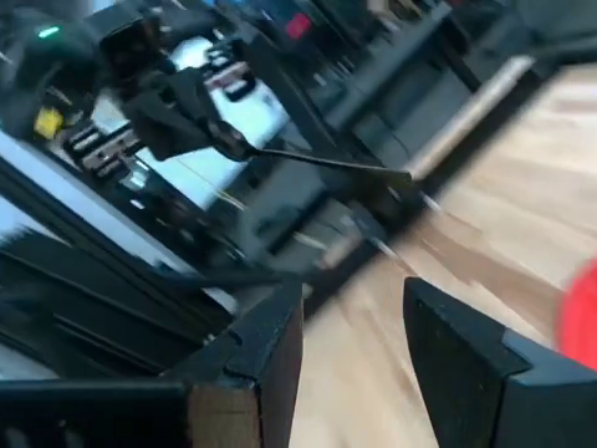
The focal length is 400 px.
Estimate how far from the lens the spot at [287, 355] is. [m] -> 0.077 m.
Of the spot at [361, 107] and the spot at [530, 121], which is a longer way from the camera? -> The spot at [361, 107].
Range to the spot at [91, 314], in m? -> 2.541 m.
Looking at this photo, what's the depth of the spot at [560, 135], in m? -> 0.535 m.
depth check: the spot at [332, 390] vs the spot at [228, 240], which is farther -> The spot at [228, 240].
